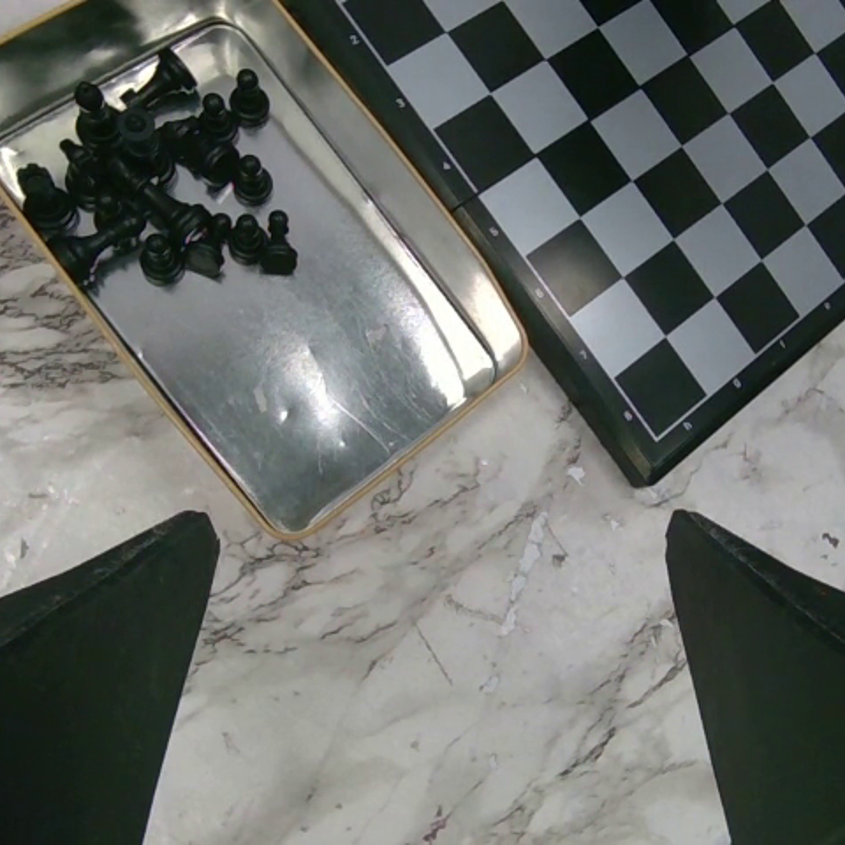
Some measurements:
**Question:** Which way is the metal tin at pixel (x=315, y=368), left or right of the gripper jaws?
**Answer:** Left.

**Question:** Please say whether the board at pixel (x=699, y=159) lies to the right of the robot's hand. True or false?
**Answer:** True

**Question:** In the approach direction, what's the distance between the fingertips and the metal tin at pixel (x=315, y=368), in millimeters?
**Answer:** 136 mm along the approach axis.

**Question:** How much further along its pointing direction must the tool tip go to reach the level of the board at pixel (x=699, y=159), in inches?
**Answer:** Approximately 9.3 in.

